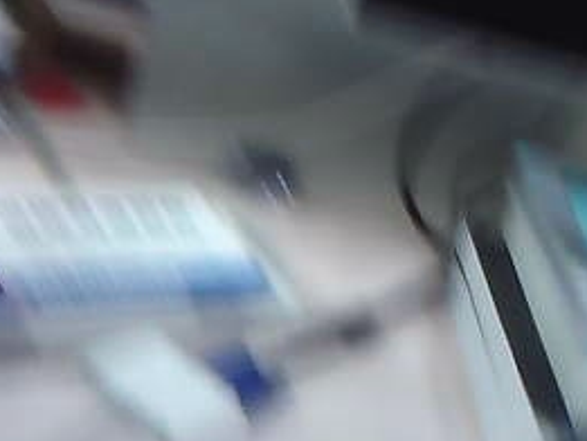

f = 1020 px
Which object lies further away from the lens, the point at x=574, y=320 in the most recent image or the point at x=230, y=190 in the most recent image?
the point at x=230, y=190 in the most recent image
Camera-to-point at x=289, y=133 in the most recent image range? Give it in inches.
26.3 inches
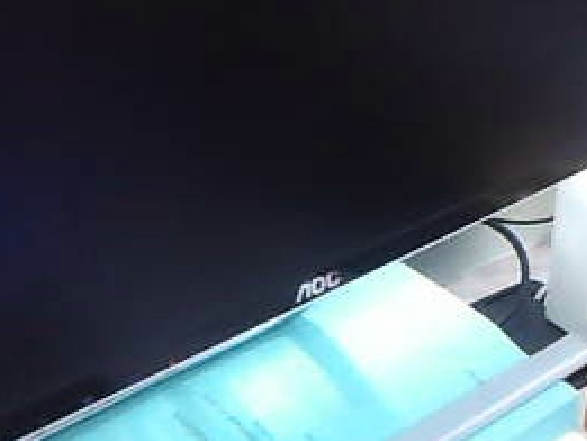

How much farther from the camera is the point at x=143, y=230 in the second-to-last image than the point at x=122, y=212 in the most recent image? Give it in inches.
7.7 inches
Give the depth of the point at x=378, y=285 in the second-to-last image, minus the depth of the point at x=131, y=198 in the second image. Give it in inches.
9.8 inches
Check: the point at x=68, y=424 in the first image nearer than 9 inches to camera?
no
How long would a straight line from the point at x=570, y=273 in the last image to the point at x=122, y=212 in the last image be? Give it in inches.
15.0 inches
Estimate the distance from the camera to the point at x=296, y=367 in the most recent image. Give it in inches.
20.7 inches
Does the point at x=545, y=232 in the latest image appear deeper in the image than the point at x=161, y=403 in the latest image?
yes
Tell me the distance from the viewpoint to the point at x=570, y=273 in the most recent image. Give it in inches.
25.9 inches
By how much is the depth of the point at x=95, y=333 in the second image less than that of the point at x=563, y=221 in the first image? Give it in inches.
4.6 inches
